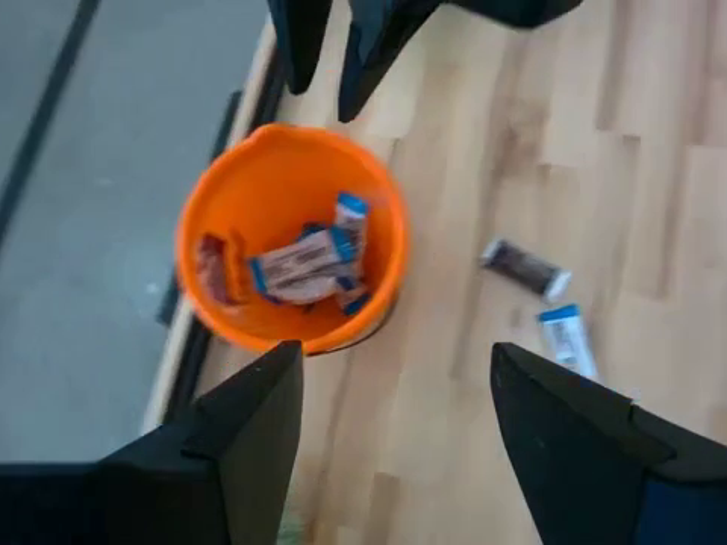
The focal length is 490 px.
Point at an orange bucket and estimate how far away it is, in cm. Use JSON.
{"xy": [270, 186], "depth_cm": 41.7}
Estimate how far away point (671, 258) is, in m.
0.45
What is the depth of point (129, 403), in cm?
135.2
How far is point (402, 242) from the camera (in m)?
0.34
